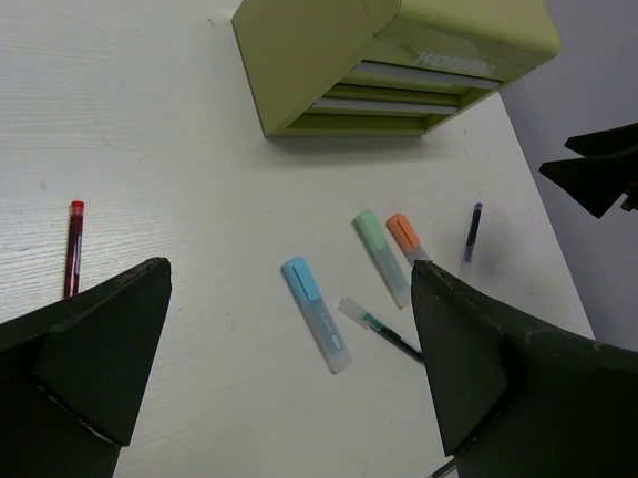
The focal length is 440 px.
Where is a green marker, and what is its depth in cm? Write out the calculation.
Location: (368, 226)
Endpoints: (361, 212), (408, 306)
Apparent size = sqrt((408 - 361)**2 + (306 - 212)**2) = 105 px
Actual size ~ 12.1 cm
Distance = focal length * actual size / apparent size = 440 * 12.1 / 105 = 50.7 cm
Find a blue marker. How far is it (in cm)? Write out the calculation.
Location: (296, 270)
Endpoints: (290, 259), (344, 367)
Apparent size = sqrt((344 - 290)**2 + (367 - 259)**2) = 121 px
Actual size ~ 11.8 cm
Distance = focal length * actual size / apparent size = 440 * 11.8 / 121 = 42.9 cm
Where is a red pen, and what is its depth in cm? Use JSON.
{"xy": [76, 205], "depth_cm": 33.7}
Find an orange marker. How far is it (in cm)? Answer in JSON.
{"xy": [399, 226], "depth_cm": 52.5}
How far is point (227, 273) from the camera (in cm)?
39.6
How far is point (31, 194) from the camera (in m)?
0.33
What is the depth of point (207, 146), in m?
0.43
